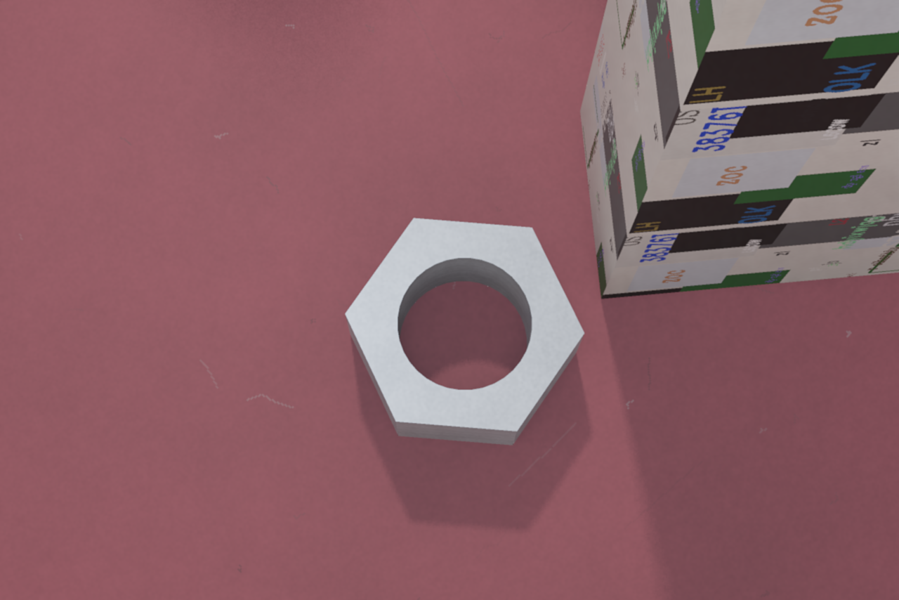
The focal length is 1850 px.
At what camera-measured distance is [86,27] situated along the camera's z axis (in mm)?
375

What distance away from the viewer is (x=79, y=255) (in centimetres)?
36.5

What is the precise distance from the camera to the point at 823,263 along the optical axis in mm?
350

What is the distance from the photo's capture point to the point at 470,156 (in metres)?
0.37

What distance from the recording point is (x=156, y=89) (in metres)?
0.37

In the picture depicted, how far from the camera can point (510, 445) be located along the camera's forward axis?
358 mm

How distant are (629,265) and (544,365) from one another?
2.4 cm

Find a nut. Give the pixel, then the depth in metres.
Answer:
(489,265), 0.347 metres

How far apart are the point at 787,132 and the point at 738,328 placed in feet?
0.35

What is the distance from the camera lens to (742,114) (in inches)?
9.79

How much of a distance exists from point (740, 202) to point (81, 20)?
0.15 metres

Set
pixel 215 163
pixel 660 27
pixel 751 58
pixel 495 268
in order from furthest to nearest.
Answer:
1. pixel 215 163
2. pixel 495 268
3. pixel 660 27
4. pixel 751 58

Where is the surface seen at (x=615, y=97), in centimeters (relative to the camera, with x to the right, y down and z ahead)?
(2.8, -3.4, 31.2)

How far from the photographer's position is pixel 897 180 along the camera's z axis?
0.29m

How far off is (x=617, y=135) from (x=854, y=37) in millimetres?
95

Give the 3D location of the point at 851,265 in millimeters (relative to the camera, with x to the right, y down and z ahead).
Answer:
(77, -7, 354)

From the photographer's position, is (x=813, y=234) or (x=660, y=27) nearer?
(x=660, y=27)

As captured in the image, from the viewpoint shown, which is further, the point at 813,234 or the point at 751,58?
the point at 813,234
